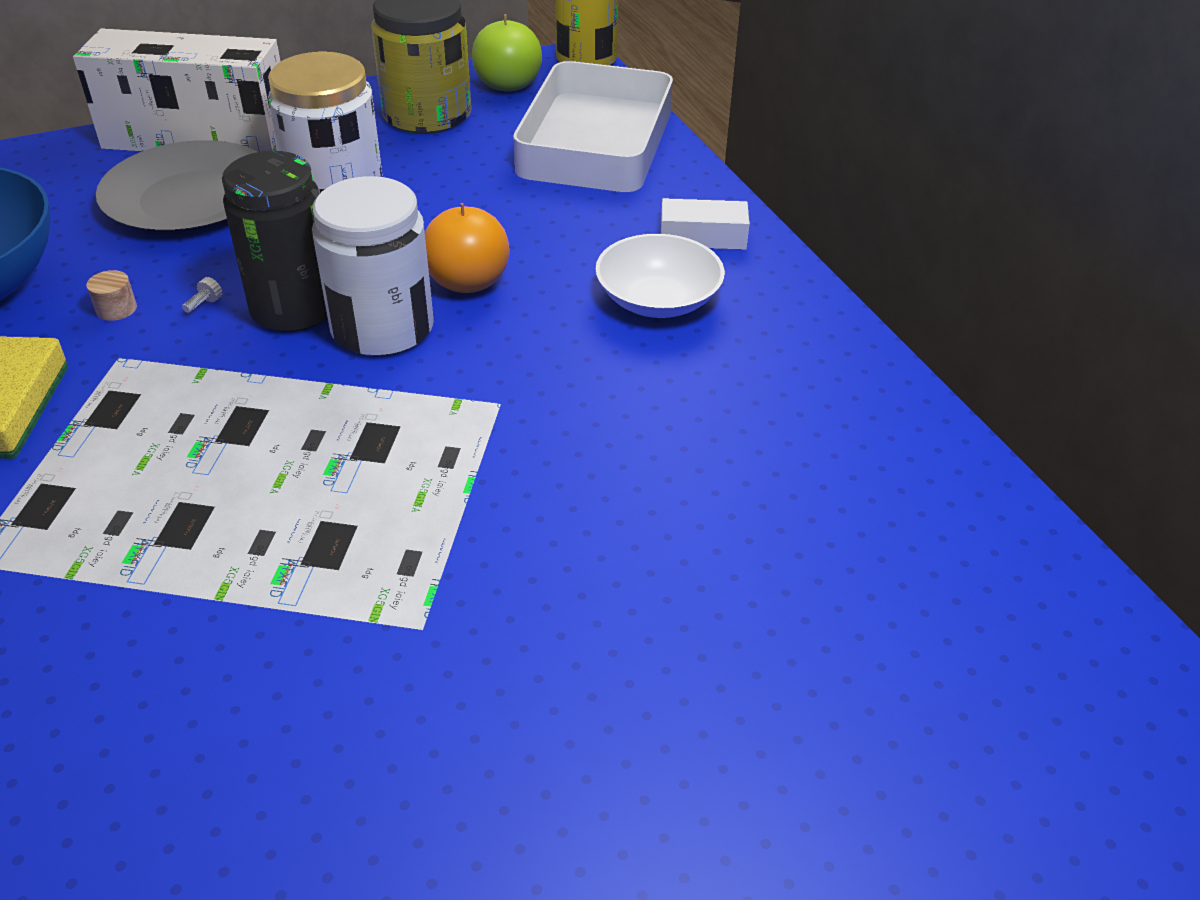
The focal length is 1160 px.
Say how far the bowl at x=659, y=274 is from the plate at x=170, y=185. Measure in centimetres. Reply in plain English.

I'd say 46.0 cm.

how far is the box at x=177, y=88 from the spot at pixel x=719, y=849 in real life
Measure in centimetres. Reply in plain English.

I'd say 83.4 cm.

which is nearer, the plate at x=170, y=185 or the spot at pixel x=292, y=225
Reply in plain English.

Pretty sure it's the spot at pixel x=292, y=225.

